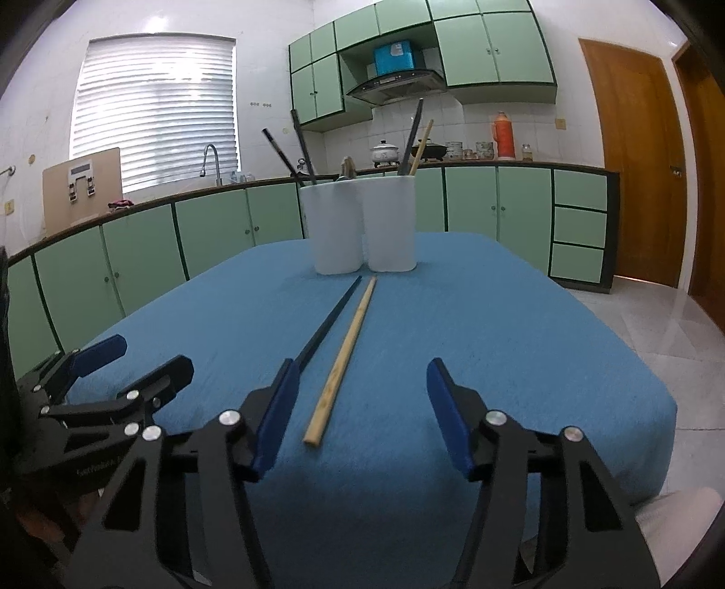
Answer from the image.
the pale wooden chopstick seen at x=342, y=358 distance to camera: 0.2 m
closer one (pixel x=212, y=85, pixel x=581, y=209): Pixel x=581, y=209
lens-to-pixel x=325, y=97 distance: 2.0 m
